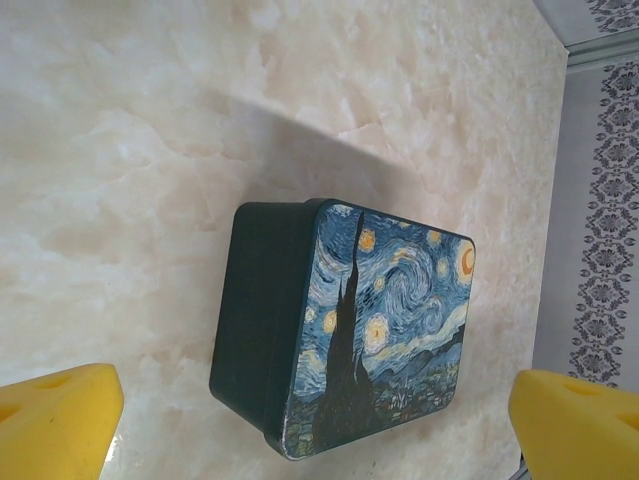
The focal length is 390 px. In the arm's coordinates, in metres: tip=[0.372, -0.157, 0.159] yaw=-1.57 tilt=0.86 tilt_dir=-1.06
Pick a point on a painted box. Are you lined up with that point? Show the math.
Painted box: at (344, 305)
Going straight down, the gripper lands at: (111, 296)
Offset right in the image ≈ 0.088 m
Offset up in the image ≈ -0.005 m
Image right, in the arm's axes = (cos(yaw), sin(yaw)) = (cos(-1.57), sin(-1.57)) = (0.001, -1.000)
Image up, in the arm's axes = (-sin(yaw), cos(yaw)) = (1.000, 0.001)
Move = offset right * image right + offset up * image up = 0.088 * (0.001, -1.000) + (-0.005) * (1.000, 0.001) = (-0.005, -0.088) m
New position = tip + move = (0.372, -0.157) + (-0.005, -0.088) = (0.367, -0.245) m
Length of the move = sqrt((-0.005)^2 + (-0.088)^2) = 0.088 m
Lined up (within 0.02 m)? 0.088 >= 0.02, so no
